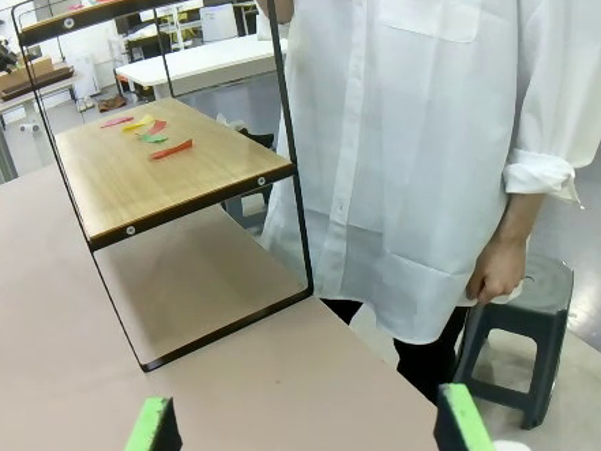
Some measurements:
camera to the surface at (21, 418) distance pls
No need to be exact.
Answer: 42 cm
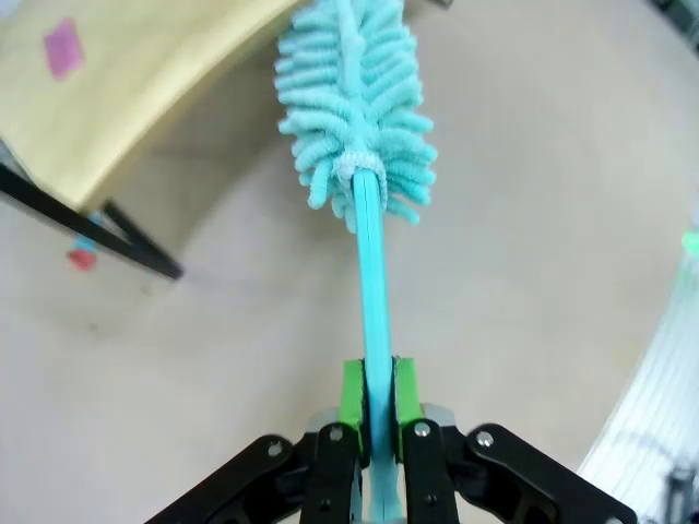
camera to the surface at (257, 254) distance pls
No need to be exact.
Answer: 30 cm
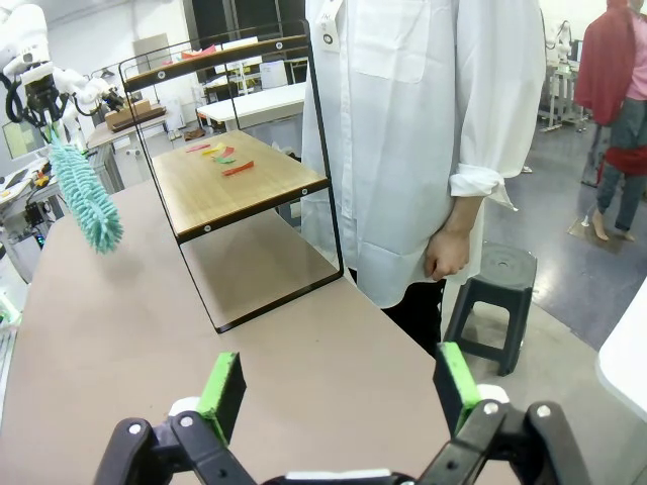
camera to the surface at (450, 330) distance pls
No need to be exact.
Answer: 132 cm
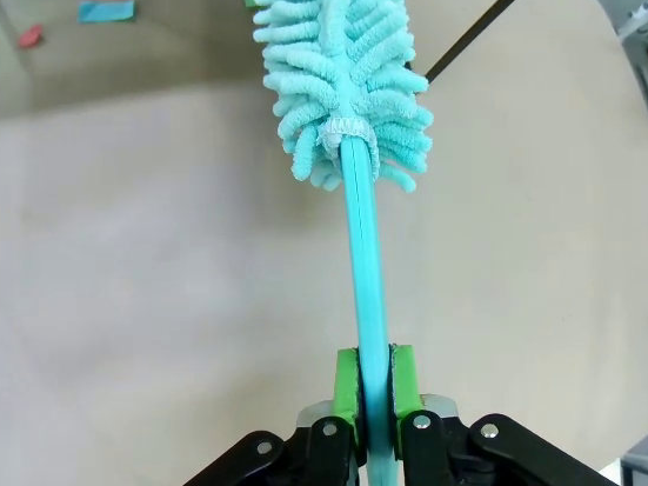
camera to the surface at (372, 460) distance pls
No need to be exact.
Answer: 12 cm
